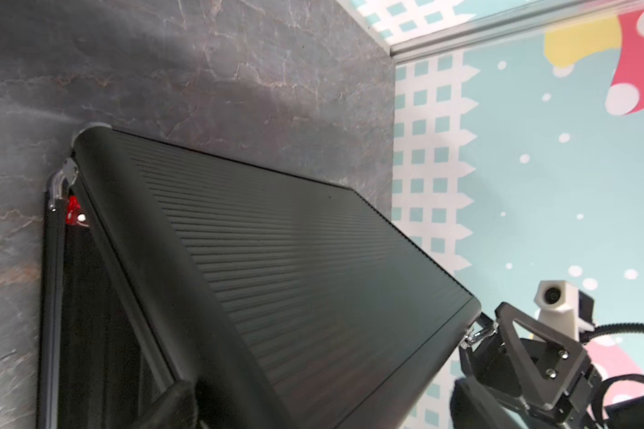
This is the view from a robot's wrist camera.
1. Is the tool tip left of the black case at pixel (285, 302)? True or false?
false
2. How far must you still advance to be level with the black case?
4.8 cm from the fingertips.
